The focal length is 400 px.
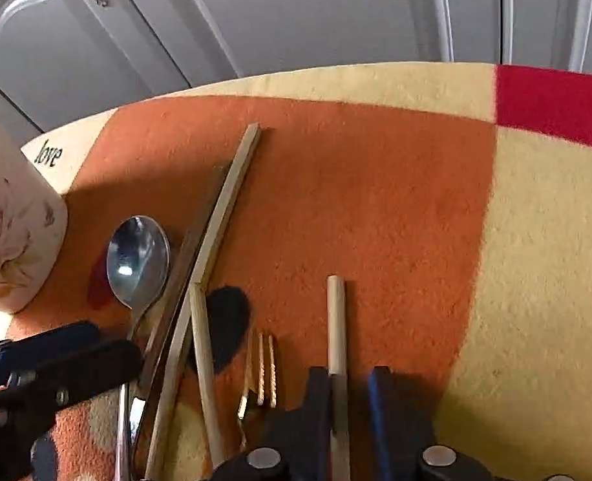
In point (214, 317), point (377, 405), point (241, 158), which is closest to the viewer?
point (377, 405)

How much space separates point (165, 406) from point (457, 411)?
0.106 metres

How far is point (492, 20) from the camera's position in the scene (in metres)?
0.355

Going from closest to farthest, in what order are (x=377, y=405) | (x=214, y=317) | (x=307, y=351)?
(x=377, y=405) < (x=307, y=351) < (x=214, y=317)

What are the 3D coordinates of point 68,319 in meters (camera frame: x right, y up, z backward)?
(-0.126, -0.039, -0.189)

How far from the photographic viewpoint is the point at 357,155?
0.167 meters

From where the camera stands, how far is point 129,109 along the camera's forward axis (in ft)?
0.878

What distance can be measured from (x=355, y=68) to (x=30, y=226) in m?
0.203

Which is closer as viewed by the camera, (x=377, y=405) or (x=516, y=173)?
(x=377, y=405)

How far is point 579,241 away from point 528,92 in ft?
0.262

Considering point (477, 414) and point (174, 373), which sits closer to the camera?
point (477, 414)

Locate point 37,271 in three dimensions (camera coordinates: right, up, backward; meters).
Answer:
(-0.159, -0.015, -0.206)

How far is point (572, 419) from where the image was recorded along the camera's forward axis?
0.090m

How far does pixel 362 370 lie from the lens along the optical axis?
12.4 cm

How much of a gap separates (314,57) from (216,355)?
0.443 meters

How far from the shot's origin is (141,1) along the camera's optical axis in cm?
43.3

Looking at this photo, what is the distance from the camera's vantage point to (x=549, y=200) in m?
0.127

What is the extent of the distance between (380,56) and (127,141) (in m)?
0.340

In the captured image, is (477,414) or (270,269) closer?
(477,414)

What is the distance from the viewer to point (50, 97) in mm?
640

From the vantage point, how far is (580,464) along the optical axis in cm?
8.2

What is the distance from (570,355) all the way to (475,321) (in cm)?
3.5

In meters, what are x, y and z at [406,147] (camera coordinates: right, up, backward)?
(0.046, 0.040, -0.160)
